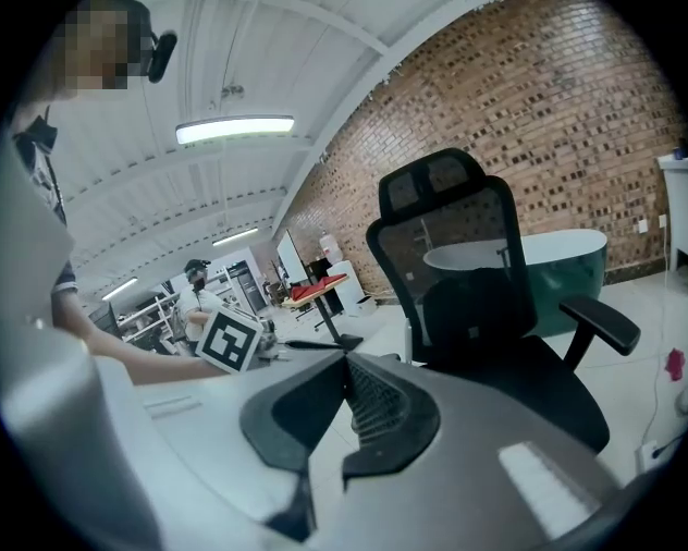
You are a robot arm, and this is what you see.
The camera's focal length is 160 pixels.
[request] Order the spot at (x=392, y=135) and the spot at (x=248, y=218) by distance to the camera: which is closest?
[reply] The spot at (x=392, y=135).
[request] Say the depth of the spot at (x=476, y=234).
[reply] 0.4m.
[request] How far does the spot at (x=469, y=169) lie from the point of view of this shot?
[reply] 0.4m.
